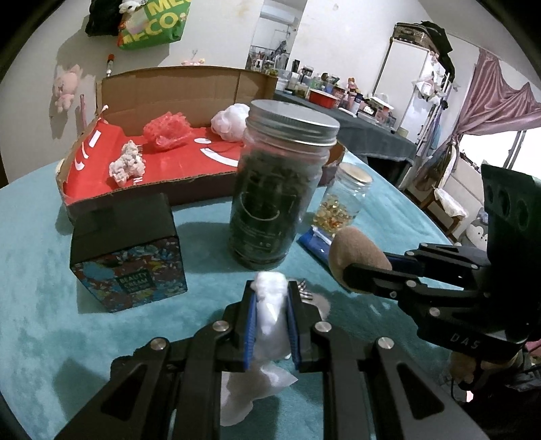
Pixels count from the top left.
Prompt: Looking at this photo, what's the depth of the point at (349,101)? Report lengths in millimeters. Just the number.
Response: 1131

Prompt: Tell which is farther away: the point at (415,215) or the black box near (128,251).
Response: point at (415,215)

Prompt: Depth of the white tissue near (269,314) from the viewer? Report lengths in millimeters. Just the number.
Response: 100

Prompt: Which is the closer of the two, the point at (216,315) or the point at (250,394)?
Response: point at (250,394)

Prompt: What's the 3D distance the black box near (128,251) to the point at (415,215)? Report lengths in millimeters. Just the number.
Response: 439

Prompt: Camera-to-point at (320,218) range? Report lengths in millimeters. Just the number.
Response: 225

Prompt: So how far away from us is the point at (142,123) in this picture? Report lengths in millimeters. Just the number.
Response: 303

